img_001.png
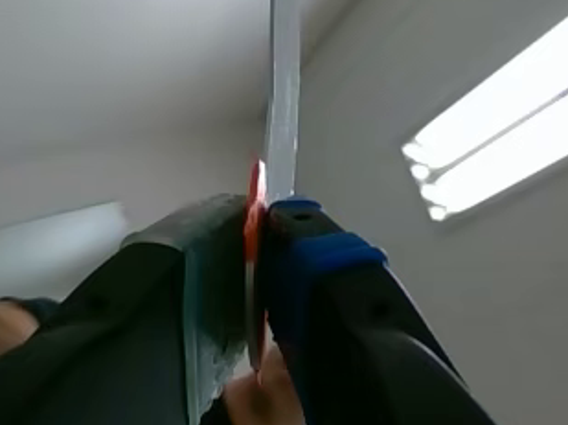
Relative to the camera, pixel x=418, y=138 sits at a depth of 2.0 m.
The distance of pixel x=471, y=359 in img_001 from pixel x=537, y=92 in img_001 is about 0.8 m.
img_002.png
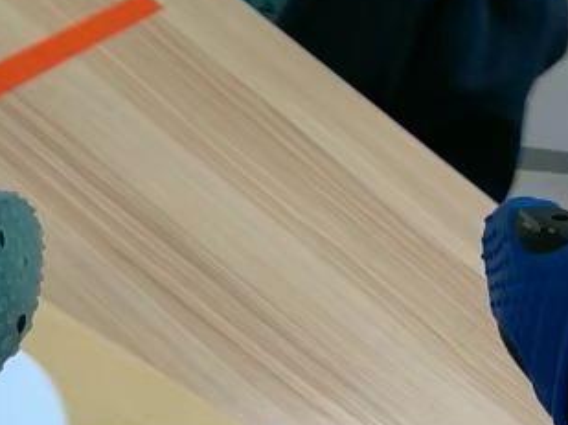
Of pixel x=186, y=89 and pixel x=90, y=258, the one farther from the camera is pixel x=186, y=89.
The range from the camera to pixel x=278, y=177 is 0.4 m.
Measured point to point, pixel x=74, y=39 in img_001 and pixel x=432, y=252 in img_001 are 1.1 m apart.
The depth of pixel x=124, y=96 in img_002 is 0.4 m.
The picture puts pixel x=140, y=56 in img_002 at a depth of 0.5 m.
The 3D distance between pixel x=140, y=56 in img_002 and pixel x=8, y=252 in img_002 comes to 0.4 m.
